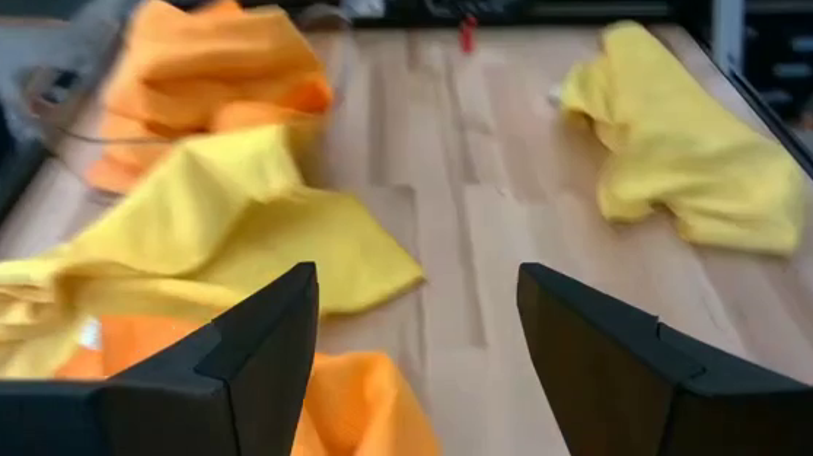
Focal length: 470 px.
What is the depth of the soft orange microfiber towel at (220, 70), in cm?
37.5
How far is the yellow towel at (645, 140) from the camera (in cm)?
42.9
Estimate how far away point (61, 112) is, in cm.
42.0
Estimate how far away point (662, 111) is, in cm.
47.7
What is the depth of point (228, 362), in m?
0.062
